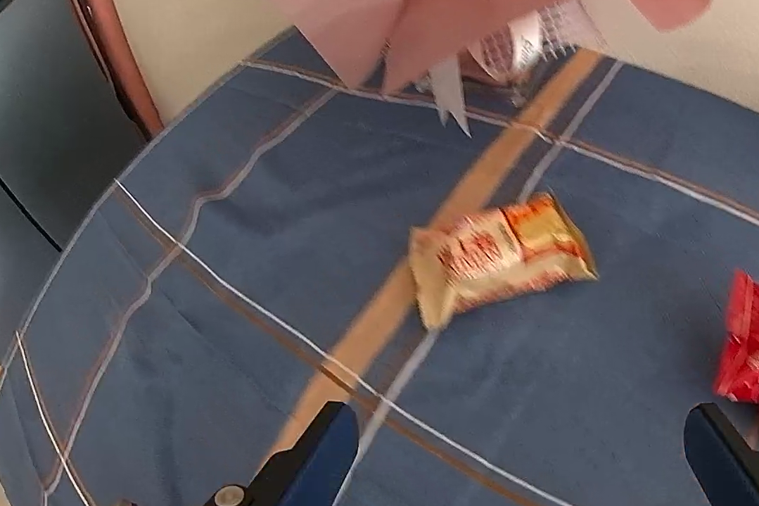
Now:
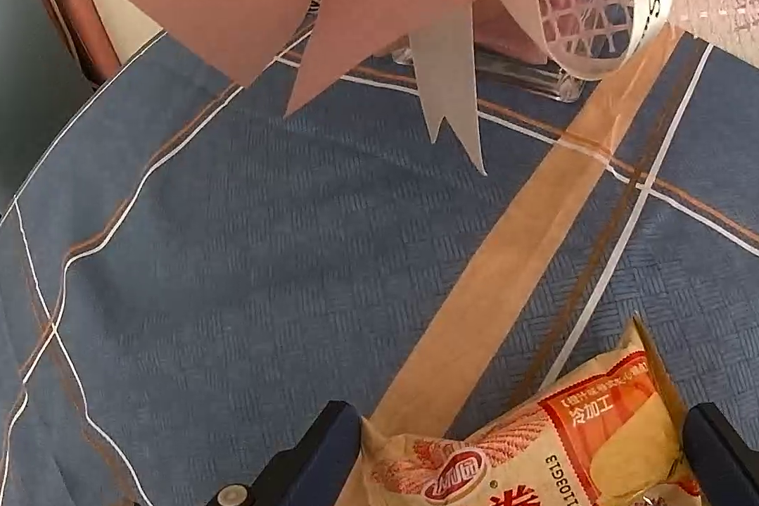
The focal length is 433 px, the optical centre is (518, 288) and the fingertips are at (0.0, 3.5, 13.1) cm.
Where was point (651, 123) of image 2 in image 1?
[568, 110]
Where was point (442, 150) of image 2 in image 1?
[447, 131]
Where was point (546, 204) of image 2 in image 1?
[503, 152]
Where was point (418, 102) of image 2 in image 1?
[433, 107]
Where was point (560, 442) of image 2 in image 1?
[505, 220]
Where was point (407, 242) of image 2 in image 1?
[429, 174]
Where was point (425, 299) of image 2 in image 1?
[439, 195]
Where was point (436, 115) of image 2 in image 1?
[445, 110]
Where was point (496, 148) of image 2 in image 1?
[476, 128]
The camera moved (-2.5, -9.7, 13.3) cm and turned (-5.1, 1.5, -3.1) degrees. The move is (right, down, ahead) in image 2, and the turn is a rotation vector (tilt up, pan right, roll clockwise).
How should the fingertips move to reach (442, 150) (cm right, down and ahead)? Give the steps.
Match in image 1: (447, 131)
Lens distortion: too large to triangulate
Depth by eye: about 18.3 cm
Right of the camera: about -3.4 cm
Down from the camera: about -6.1 cm
Offset = (right, down, depth) - fingertips = (-3.4, -6.1, 18.3) - (0.0, 3.5, 13.1) = (-3.4, -9.6, 5.2) cm
Between the fingers? no
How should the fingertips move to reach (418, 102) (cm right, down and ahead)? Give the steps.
Match in image 1: (433, 107)
Lens distortion: too large to triangulate
Depth by eye: about 19.7 cm
Right of the camera: about -4.9 cm
Down from the camera: about -9.3 cm
Offset = (right, down, depth) - fingertips = (-4.9, -9.3, 19.7) - (0.0, 3.5, 13.1) = (-4.9, -12.8, 6.6) cm
Between the fingers? no
